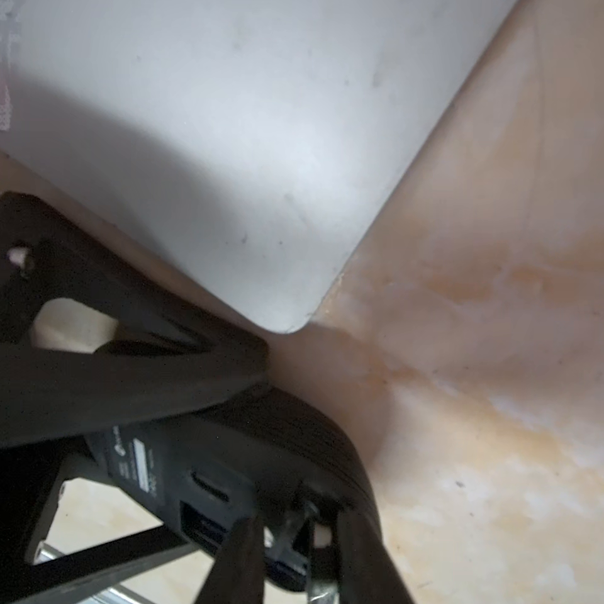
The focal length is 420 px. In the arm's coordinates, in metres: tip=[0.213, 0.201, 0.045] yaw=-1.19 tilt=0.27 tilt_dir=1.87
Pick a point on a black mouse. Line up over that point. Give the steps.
Black mouse: pixel (185, 474)
Where the gripper would land: (305, 524)
Gap right in the image ≈ -0.034 m
Gap up in the image ≈ 0.002 m
Image right, in the arm's axes = (cos(yaw), sin(yaw)) = (cos(-1.19), sin(-1.19)) = (0.372, -0.928)
Image up, in the arm's axes = (-sin(yaw), cos(yaw)) = (0.928, 0.372)
Move = gap right · image right + gap up · image up = -0.034 · (0.372, -0.928) + 0.002 · (0.928, 0.372) = (-0.011, 0.032) m
Target = tip + move = (0.213, 0.201) + (-0.011, 0.032) = (0.202, 0.233) m
Length of the move = √((-0.011)² + 0.032²) = 0.034 m
Lined up before the move (within 0.02 m)? 0.034 ≥ 0.02, so no
